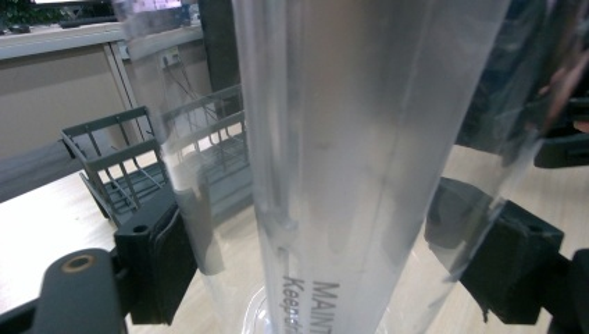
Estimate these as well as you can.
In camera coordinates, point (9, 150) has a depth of 128.8 cm.
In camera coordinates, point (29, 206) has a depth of 34.9 cm.
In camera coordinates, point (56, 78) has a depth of 132.3 cm.
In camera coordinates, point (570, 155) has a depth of 23.3 cm.
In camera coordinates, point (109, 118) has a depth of 28.4 cm.
